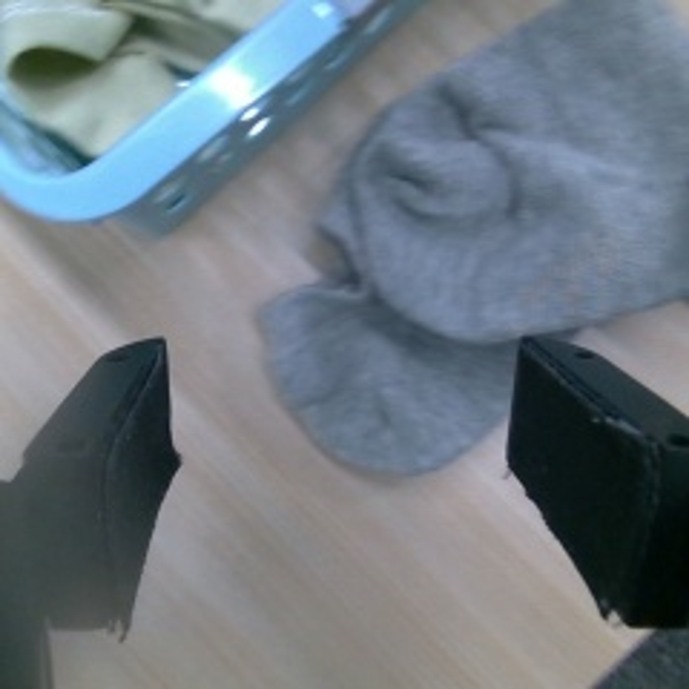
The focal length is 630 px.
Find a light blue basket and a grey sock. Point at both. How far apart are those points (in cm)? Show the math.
Light blue basket: at (153, 179), depth ≈ 11.2 cm
Grey sock: at (572, 185), depth ≈ 15.3 cm
Offset in the image plane ≈ 9.5 cm
Depth offset = 15.3 - 11.2 = 4.1 cm
Distance = √(offset in the image plane² + depth offset²) = √(9.5² + 4.1²) = 10.3 cm
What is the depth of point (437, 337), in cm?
18.4
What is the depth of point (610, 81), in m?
0.155
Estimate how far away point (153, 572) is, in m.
0.195
